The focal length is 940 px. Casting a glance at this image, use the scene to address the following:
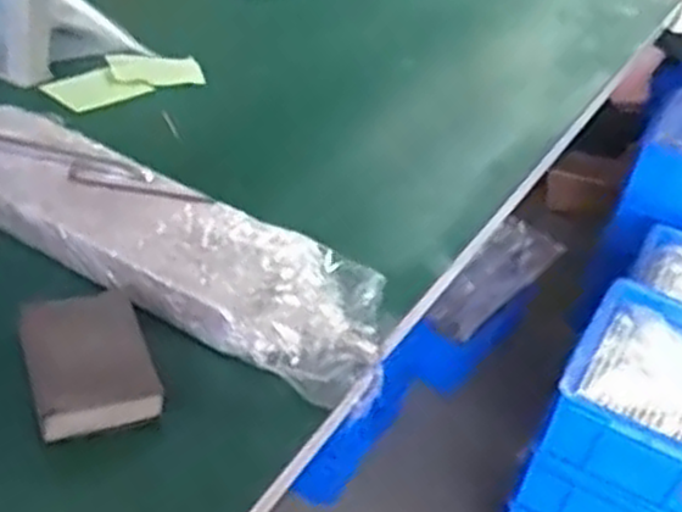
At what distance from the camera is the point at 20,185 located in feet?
2.089

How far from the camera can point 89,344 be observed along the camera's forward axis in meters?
0.521

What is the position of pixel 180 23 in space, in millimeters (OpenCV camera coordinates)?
(-203, -293, 1166)

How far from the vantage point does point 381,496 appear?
4.749 feet

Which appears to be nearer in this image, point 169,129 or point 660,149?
point 169,129

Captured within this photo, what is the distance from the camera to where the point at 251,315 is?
574 millimetres

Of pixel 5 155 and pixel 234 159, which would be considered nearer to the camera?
pixel 5 155

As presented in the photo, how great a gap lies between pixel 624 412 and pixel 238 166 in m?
0.552

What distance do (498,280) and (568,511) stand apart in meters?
0.519

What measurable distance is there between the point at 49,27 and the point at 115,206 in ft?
1.021

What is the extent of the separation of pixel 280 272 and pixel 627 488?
724 millimetres

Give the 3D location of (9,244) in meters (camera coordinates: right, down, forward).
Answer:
(-0.230, -0.008, 0.623)

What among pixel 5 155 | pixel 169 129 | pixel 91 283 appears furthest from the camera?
pixel 169 129

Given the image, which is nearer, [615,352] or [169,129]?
[169,129]

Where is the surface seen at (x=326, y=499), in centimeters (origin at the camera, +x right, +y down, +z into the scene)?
(-2.5, 35.0, 137.6)

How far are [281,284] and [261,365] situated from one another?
5.5 centimetres

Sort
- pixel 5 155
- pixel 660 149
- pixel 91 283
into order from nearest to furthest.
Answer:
pixel 91 283 < pixel 5 155 < pixel 660 149

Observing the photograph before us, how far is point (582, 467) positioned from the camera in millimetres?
1181

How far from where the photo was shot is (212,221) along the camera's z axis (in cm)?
64.1

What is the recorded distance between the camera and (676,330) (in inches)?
50.55

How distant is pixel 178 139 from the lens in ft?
2.892

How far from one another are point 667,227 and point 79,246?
1.251 meters

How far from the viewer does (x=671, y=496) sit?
1.151 metres
